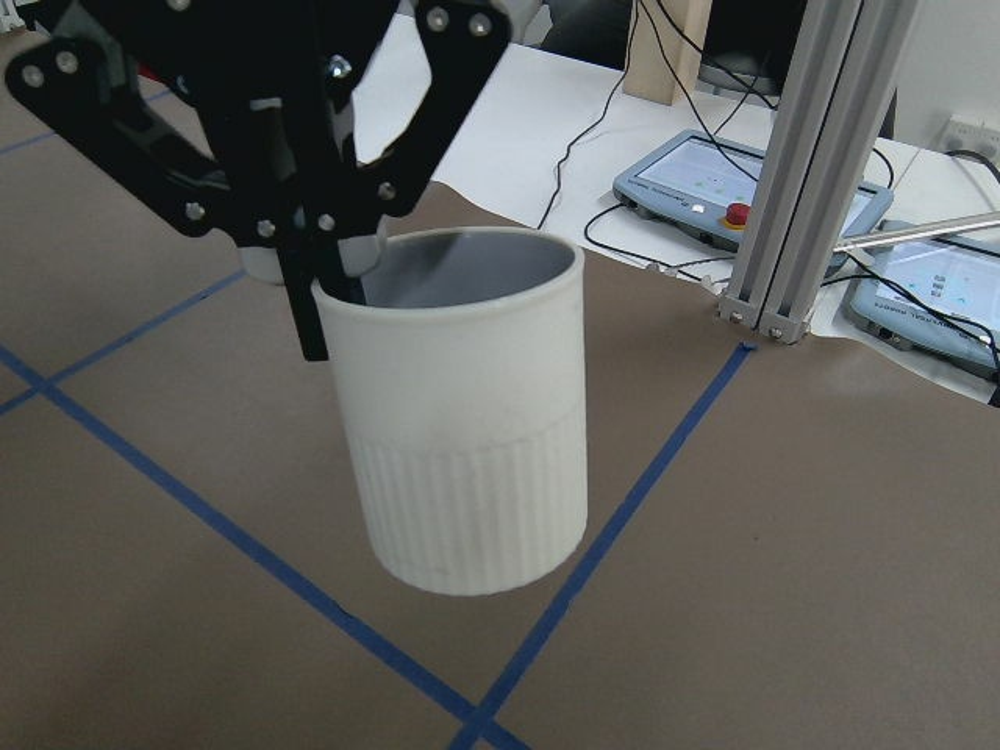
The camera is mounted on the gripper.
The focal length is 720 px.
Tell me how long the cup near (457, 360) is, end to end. roughly 4.9 inches
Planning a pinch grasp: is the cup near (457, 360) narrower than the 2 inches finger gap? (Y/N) N
